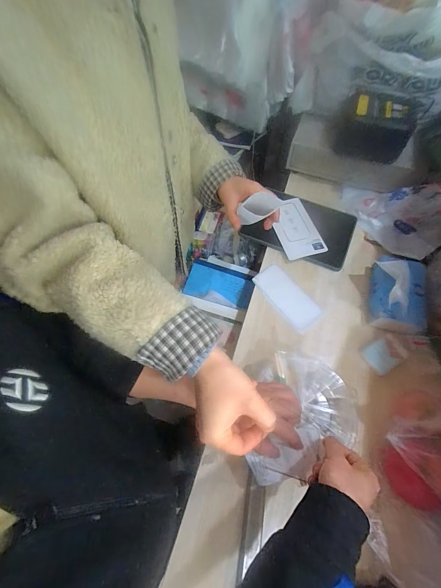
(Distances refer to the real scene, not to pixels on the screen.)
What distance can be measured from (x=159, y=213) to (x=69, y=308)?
0.24 metres

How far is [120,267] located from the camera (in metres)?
0.34

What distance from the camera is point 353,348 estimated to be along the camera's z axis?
56.2 cm

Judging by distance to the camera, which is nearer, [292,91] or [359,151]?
[359,151]

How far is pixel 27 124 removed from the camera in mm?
273

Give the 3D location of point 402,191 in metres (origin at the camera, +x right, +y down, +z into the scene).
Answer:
(0.423, -0.238, 0.641)

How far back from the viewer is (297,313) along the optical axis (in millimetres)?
603

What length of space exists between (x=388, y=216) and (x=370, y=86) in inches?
11.49

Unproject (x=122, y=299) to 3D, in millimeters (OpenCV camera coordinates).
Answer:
(-109, 6, 308)

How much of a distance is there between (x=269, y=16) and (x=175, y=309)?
32.10 inches

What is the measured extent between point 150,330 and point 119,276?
2.93 inches

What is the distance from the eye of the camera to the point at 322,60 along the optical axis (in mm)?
690

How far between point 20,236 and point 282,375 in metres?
0.41

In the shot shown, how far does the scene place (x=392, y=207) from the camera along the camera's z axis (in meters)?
0.65

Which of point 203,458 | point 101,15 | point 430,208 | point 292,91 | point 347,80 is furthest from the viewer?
point 292,91

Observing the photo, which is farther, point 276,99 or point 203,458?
point 276,99

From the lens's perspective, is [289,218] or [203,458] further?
[289,218]

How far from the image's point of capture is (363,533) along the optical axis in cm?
29.1

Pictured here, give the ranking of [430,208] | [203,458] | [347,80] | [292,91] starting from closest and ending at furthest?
[203,458] < [430,208] < [347,80] < [292,91]

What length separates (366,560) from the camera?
16.30 inches

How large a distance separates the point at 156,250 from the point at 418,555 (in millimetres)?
617

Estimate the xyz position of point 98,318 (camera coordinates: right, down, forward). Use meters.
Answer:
(-0.136, 0.027, 0.308)

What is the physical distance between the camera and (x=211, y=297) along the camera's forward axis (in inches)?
27.75
